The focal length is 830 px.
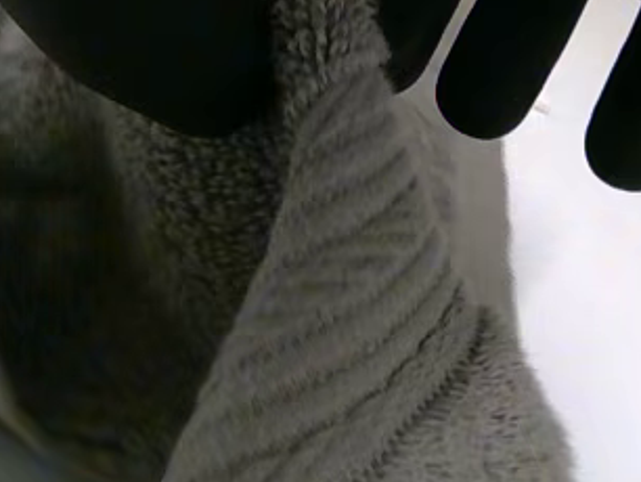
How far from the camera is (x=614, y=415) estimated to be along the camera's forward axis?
1.058ft

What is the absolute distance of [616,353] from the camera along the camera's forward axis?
0.342 meters

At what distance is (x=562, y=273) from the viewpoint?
0.354 m

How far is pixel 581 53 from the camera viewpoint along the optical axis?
0.468m

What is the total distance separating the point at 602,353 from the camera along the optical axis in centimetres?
33.8
